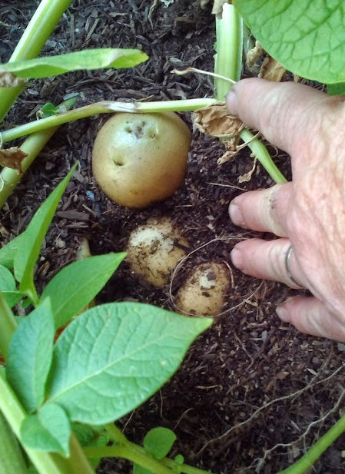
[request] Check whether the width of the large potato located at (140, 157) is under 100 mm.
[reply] yes
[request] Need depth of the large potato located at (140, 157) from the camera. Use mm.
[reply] 480 mm
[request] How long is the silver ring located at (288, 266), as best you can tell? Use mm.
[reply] 22 mm
